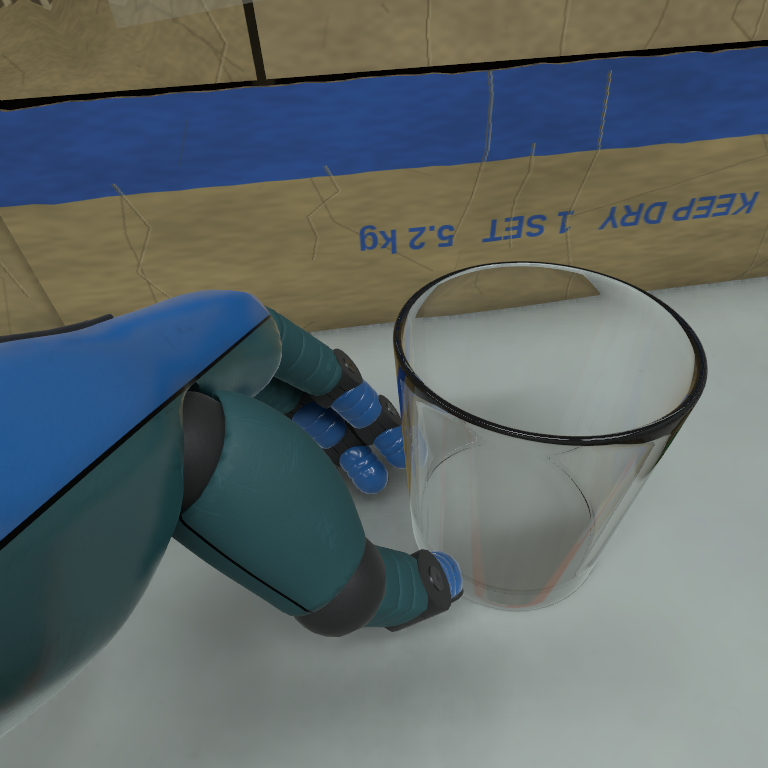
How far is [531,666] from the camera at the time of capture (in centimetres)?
15.3

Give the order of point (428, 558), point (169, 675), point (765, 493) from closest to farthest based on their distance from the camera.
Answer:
point (428, 558) < point (169, 675) < point (765, 493)

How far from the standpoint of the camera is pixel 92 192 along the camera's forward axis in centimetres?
22.6

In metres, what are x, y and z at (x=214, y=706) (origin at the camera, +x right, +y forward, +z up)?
(-0.052, 0.149, -0.099)

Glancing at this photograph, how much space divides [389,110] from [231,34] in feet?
0.233

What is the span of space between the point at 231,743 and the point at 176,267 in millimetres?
212

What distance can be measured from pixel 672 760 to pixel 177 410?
161 mm

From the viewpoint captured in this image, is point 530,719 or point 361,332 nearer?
point 530,719

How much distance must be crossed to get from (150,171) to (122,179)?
0.014 meters

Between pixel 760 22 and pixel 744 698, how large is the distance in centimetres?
27.8

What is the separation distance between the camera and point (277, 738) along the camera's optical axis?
142 millimetres

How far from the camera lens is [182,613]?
17.0 cm

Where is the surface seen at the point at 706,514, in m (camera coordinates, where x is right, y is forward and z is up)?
(0.126, 0.190, -0.051)

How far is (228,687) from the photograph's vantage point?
152mm

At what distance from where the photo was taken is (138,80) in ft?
0.663

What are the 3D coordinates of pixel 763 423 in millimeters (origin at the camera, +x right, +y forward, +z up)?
(175, 224, -18)

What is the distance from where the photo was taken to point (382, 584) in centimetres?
10.5

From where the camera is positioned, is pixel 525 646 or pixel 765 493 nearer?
pixel 525 646

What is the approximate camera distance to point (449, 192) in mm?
251

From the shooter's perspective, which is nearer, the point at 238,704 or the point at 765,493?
the point at 238,704

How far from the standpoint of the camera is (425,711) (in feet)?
0.476

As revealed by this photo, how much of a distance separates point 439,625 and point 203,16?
245 mm

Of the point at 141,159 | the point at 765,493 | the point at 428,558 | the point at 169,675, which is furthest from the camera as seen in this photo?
the point at 141,159
